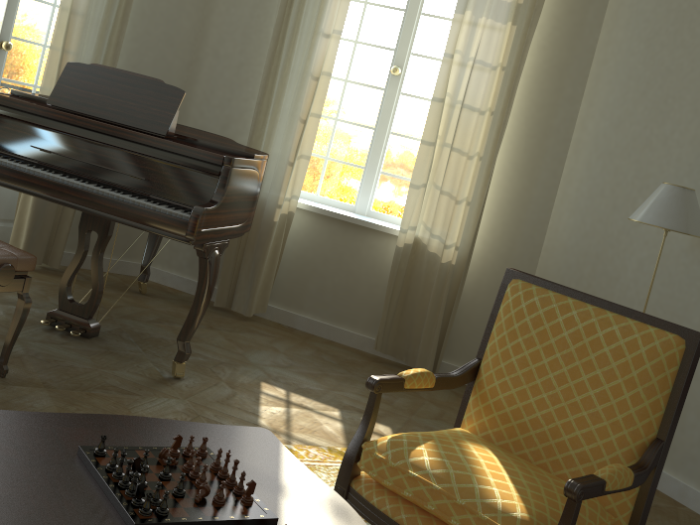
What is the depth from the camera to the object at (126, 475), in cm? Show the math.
Opposite edges: (132, 461), (120, 489)
Real size across the line of sight ≈ 6.8 cm
Apparent size = √((132 − 120)² + (489 − 461)²) = 30 px
Focal length ≈ 880 px
Depth = focal length × real size / apparent size = 880 × 6.8 / 30 = 199.5 cm
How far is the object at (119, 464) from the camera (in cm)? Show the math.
Opposite edges: (125, 450), (115, 478)
Real size across the line of sight ≈ 6.8 cm
Apparent size = √((125 − 115)² + (478 − 450)²) = 30 px
Depth = focal length × real size / apparent size = 880 × 6.8 / 30 = 199.5 cm
